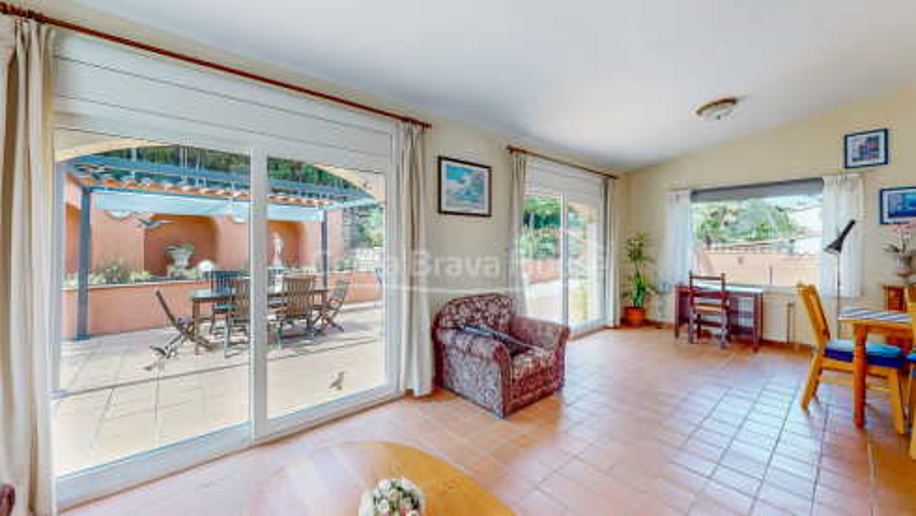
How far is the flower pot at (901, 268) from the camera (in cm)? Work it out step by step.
Opposite edges: (906, 252), (906, 285)
Physical size ≈ 34.5 cm
Size in pixels = 285 − 252 = 33 px
Focal length ≈ 350 px
Distance from the camera = focal length × physical size ÷ size in pixels = 350 × 34.5 ÷ 33 = 365.9 cm
